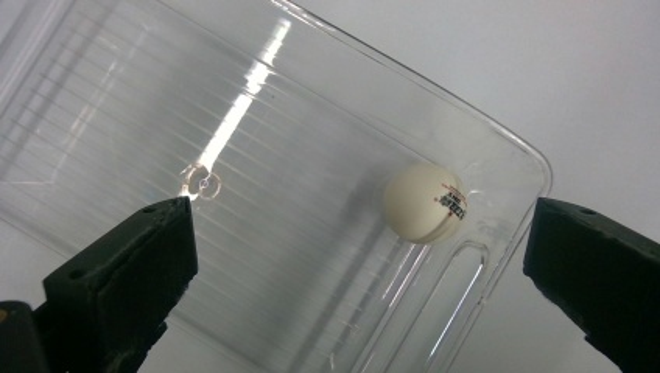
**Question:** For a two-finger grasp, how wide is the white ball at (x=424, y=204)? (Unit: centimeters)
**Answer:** About 3.8 centimeters.

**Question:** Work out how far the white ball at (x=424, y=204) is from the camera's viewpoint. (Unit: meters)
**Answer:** About 0.154 meters.

